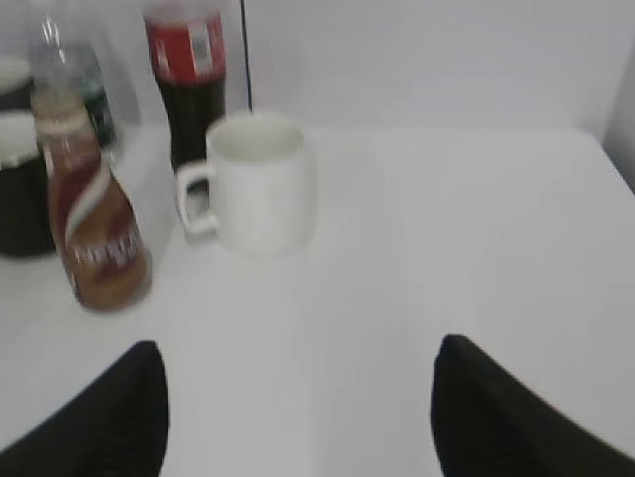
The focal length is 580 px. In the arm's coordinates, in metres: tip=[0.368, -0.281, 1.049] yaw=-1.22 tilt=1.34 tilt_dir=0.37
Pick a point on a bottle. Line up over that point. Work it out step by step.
Bottle: pixel (95, 230)
Going straight down, the gripper lands: below the image
Offset right in the image ≈ -0.137 m
Offset up in the image ≈ 0.229 m
Image right, in the arm's axes = (cos(yaw), sin(yaw)) = (cos(-1.22), sin(-1.22)) = (0.344, -0.939)
Image up, in the arm's axes = (-sin(yaw), cos(yaw)) = (0.939, 0.344)
Move = offset right × image right + offset up × image up = -0.137 × (0.344, -0.939) + 0.229 × (0.939, 0.344) = (0.168, 0.207) m
Goal = tip + move = (0.368, -0.281) + (0.168, 0.207) = (0.536, -0.074) m
Distance to move = √(0.168² + 0.207²) = 0.267 m
Lined up to begin with (within 0.02 m)? 0.267 ≥ 0.02, so no
